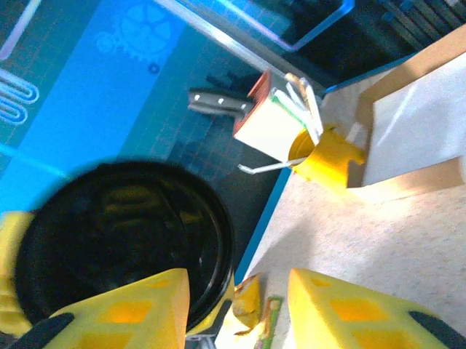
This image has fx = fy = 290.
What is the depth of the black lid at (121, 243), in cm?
11.5
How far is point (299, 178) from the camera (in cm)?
69.6
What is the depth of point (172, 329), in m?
0.07
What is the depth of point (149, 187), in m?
0.12
